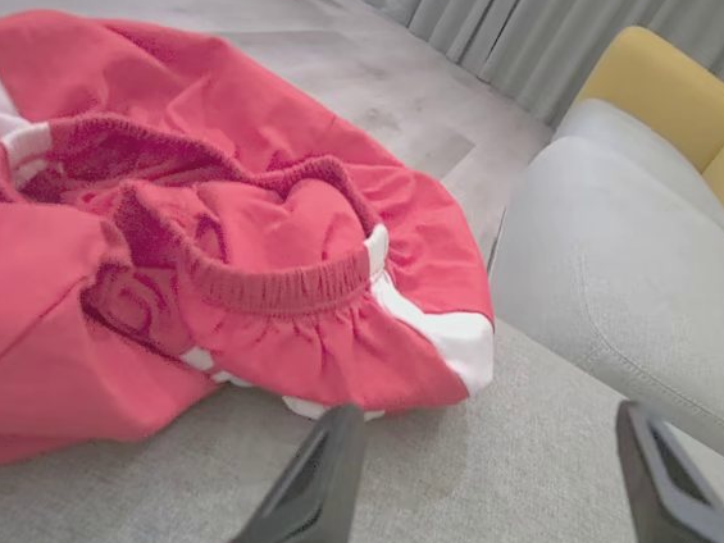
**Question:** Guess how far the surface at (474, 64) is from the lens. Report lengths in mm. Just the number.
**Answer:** 3565

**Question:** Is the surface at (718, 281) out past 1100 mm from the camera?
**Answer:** No

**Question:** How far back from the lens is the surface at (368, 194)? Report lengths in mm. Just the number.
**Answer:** 312

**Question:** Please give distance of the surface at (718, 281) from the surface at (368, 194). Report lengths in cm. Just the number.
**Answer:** 77.3

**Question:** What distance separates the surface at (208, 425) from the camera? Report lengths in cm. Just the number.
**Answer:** 23.0

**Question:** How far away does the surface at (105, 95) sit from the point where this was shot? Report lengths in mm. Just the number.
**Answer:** 297

